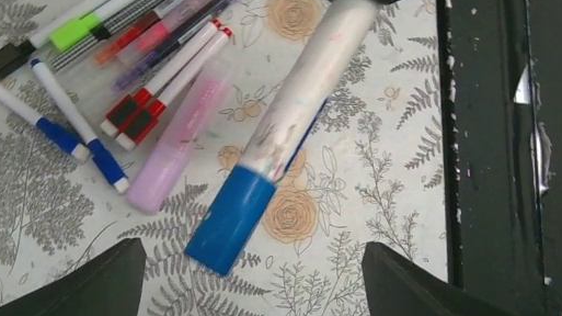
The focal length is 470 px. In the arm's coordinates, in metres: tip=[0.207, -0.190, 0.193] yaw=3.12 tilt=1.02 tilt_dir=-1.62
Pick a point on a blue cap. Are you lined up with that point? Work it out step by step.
Blue cap: at (222, 234)
Spot straight below the gripper: (254, 249)
Offset right in the picture ≈ -0.010 m
Offset up in the picture ≈ 0.005 m
Picture right, in the arm's axes = (cos(yaw), sin(yaw)) = (cos(3.12), sin(3.12)) = (-1.000, 0.022)
Picture up, in the arm's axes = (-sin(yaw), cos(yaw)) = (-0.022, -1.000)
Move = offset right · picture right + offset up · picture up = -0.010 · (-1.000, 0.022) + 0.005 · (-0.022, -1.000) = (0.010, -0.005) m
New position = tip + move = (0.207, -0.190) + (0.010, -0.005) = (0.217, -0.195) m
Distance to move = √(0.010² + (-0.005)²) = 0.011 m
Lined up (within 0.02 m)? 0.011 < 0.02, so yes
